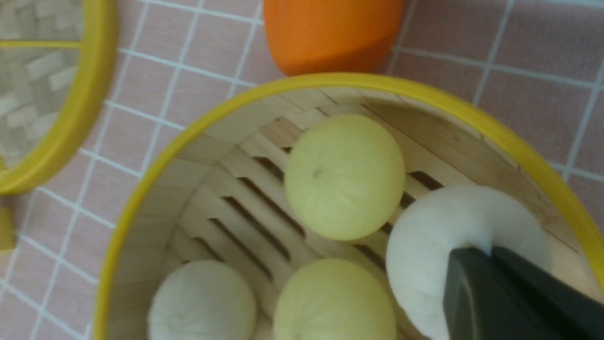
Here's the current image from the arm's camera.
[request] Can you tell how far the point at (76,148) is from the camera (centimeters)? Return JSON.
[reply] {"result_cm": 32}
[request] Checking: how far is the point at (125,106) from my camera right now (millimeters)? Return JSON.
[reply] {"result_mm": 312}
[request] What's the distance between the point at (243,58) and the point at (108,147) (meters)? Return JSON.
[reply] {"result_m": 0.13}
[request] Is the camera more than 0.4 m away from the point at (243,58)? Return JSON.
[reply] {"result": false}
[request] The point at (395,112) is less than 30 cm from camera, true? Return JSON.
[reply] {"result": true}
